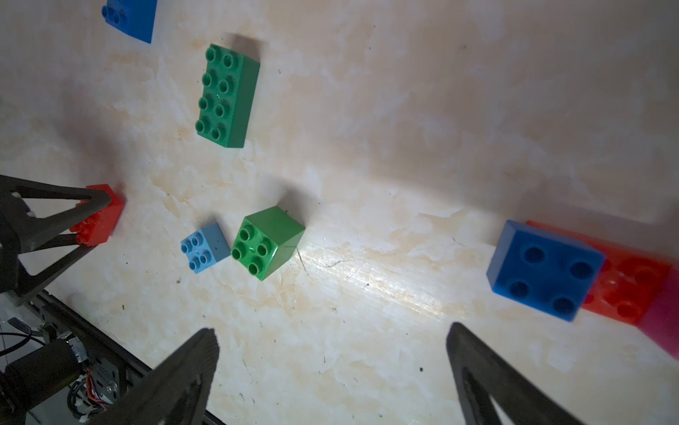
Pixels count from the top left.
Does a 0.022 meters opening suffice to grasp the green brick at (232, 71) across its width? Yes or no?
no
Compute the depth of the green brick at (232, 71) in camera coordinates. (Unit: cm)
Somewhere near 17.2 centimeters.
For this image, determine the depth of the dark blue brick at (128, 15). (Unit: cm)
Somewhere near 19.7 centimeters.
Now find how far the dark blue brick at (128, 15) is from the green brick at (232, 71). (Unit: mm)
~115 millimeters
